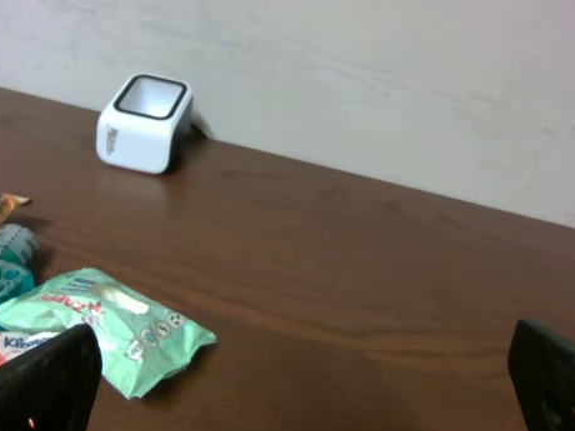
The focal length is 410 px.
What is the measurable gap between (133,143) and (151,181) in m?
0.048

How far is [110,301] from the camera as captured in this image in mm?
263

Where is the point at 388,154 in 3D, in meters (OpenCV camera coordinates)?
(0.147, -0.089, 0.587)

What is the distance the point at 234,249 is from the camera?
15.73 inches

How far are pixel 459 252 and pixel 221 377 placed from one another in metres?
0.323

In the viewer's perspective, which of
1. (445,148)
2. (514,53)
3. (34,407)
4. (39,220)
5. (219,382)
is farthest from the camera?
(445,148)

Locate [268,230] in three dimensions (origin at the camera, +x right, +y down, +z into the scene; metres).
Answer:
(-0.020, 0.016, 0.436)

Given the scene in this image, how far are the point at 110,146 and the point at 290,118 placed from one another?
24.3cm

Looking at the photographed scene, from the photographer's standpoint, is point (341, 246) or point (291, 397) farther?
point (341, 246)

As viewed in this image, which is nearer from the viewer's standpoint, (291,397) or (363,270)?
(291,397)

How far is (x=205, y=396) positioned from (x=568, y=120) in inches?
22.08

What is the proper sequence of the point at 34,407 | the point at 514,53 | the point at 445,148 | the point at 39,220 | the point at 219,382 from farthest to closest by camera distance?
the point at 445,148 > the point at 514,53 > the point at 39,220 > the point at 219,382 > the point at 34,407

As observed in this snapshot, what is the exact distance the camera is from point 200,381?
0.270 metres

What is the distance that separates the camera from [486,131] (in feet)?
1.806

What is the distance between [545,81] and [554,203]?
184 mm

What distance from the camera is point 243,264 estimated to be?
0.381 metres

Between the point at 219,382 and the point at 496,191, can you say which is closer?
the point at 219,382

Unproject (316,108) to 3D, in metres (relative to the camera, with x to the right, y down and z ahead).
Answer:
(0.042, -0.151, 0.568)

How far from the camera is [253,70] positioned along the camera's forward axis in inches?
21.90

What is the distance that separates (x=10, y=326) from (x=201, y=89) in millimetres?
417

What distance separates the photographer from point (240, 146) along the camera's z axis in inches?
24.13

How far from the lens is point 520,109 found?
53.0 cm

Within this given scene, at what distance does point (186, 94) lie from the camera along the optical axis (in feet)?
1.652
